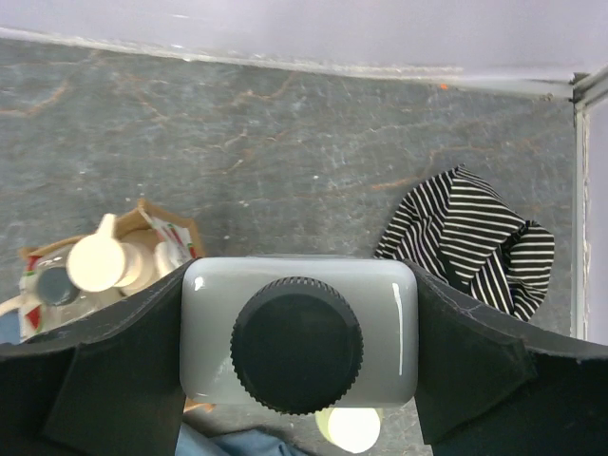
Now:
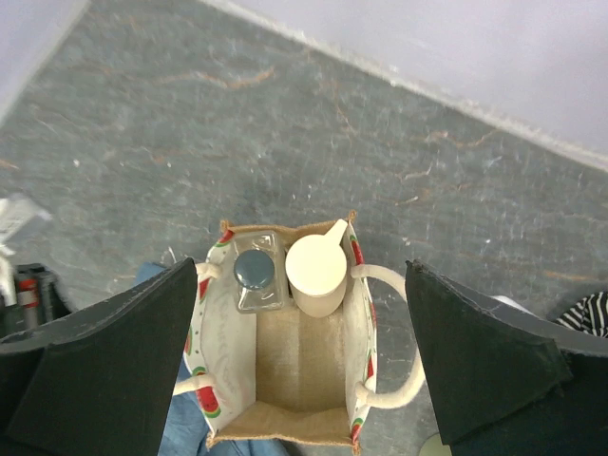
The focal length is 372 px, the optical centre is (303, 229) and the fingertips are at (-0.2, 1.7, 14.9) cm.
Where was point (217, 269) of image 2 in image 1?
[36, 296]
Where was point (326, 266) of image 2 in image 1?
[103, 263]
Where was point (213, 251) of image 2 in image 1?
[26, 281]
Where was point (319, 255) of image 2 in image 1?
[93, 254]
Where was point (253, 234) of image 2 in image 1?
[55, 252]
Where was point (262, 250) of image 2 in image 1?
[57, 266]
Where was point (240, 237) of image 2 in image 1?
[45, 258]
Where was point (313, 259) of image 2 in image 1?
[90, 261]
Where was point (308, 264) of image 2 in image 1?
[87, 267]
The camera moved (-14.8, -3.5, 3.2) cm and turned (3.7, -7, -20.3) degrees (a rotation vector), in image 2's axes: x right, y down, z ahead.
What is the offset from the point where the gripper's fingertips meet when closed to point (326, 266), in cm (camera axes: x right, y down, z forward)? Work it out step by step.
Same point in image 1: (103, 263)
Lens distortion: small
With the camera's turn undone = (103, 263) rotated by (-3.7, 7, 20.3) degrees = (154, 224)
Disparity in x = 154 - 326 = -172 px
Pixels from centre = 154 - 303 = -149 px
Depth = (focal length × move right - pixels from centre × move ahead) / disparity = (372 × (-14.8) - (-149) × 3.2) / (-172) = (-5505.6 - (-476.8)) / (-172) = -5028.8 / (-172) = 29.2 cm
Right of the camera = (x - centre x) × depth / focal length = (326 - 303) × 29.2 / 372 = 1.8 cm
Down from the camera = (y - centre y) × depth / focal length = (266 - 229) × 29.2 / 372 = 2.9 cm
From the fingertips = (right, down, depth) - fingertips = (1.8, 2.9, 29.2) - (-0.2, 1.7, 14.9) = (2.0, 1.2, 14.3) cm
Would the fingertips close on that exact spot? no
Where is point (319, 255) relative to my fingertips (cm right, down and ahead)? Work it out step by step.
Same point in image 1: (93, 254)
Lens distortion: small
With the camera's turn undone = (93, 254) rotated by (-3.7, 7, 20.3) degrees = (148, 213)
Disparity in x = 148 - 319 = -171 px
Pixels from centre = 148 - 303 = -155 px
Depth = (focal length × move right - pixels from centre × move ahead) / disparity = (372 × (-14.8) - (-155) × 3.2) / (-171) = (-5505.6 - (-496)) / (-171) = -5009.6 / (-171) = 29.3 cm
Right of the camera = (x - centre x) × depth / focal length = (319 - 303) × 29.3 / 372 = 1.3 cm
Down from the camera = (y - centre y) × depth / focal length = (255 - 229) × 29.3 / 372 = 2.0 cm
From the fingertips = (right, down, depth) - fingertips = (1.3, 2.0, 29.3) - (-0.2, 1.7, 14.9) = (1.5, 0.3, 14.4) cm
Would the fingertips close on that exact spot? no
